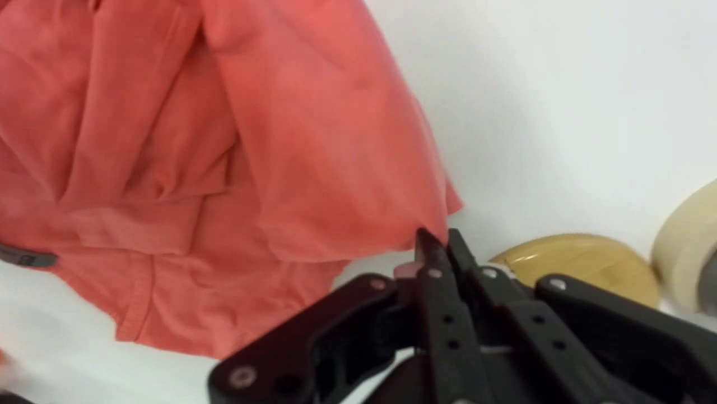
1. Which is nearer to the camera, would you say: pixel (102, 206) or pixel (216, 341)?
Pixel (102, 206).
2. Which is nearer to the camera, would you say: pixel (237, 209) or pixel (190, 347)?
Pixel (237, 209).
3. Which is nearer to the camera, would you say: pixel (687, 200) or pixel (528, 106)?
Pixel (528, 106).
